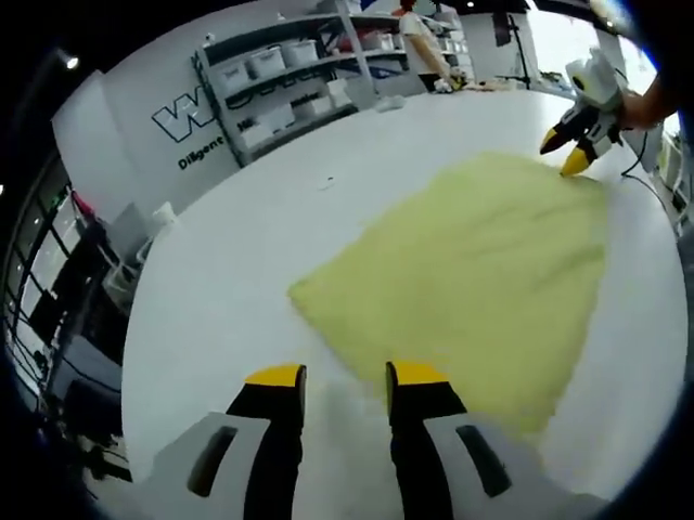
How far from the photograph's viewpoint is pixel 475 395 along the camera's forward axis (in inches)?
4.04

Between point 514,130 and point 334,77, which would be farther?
point 334,77

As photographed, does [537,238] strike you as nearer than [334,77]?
Yes

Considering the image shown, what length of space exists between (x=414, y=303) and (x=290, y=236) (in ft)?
0.61

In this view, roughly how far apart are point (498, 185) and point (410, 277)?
0.17 metres

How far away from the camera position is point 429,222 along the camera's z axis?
221 mm

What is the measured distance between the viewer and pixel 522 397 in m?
0.09

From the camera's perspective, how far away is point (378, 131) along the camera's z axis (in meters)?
0.56

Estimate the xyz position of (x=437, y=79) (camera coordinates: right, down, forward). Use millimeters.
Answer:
(517, -1078, 1000)

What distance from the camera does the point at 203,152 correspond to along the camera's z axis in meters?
1.81

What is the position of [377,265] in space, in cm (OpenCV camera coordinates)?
(2.3, 0.6, 20.0)

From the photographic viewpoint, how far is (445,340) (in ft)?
0.44

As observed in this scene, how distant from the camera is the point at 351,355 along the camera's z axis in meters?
0.15

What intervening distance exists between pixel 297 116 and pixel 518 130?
2262mm

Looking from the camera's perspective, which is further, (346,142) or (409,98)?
(409,98)

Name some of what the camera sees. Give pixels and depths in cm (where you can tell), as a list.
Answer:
- cable (642,182)
- pale yellow garment (477,282): 15.7 cm
- white table (239,271): 26.7 cm
- person (423,43)

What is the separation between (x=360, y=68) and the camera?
1.80 metres

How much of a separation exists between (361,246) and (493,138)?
38.6 centimetres
